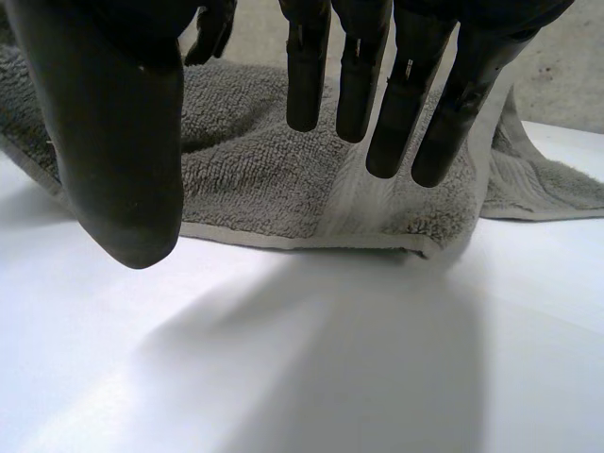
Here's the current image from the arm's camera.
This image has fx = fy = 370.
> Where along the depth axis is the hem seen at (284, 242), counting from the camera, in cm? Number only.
29.4
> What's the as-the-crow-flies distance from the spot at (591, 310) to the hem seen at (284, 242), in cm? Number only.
22.0
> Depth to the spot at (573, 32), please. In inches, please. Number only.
20.6
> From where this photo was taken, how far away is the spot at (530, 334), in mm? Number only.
235
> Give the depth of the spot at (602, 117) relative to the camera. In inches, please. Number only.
21.3
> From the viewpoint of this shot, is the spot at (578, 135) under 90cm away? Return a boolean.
true
